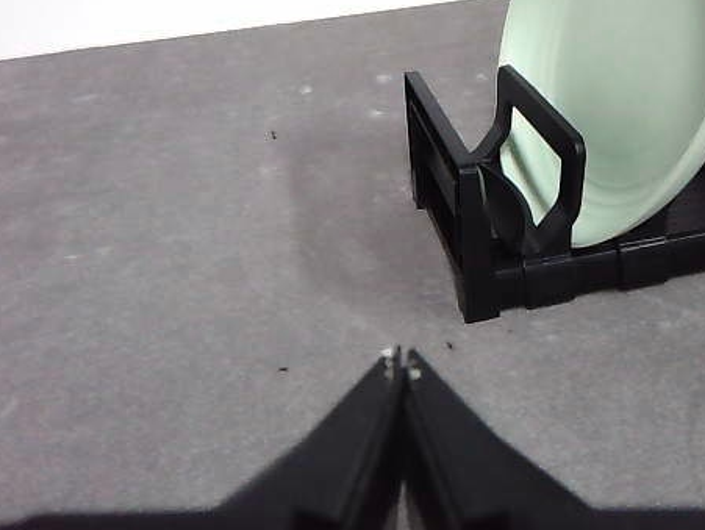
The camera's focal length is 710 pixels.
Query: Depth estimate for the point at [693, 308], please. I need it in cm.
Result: The estimated depth of the point at [693, 308] from the camera is 31.0 cm.
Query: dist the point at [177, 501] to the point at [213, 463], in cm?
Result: From the point at [177, 501] to the point at [213, 463] it is 1.8 cm.
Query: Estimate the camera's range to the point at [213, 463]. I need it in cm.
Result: Measured from the camera, the point at [213, 463] is 27.5 cm away.
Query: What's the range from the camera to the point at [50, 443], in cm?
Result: The z-distance from the camera to the point at [50, 443] is 29.4 cm.
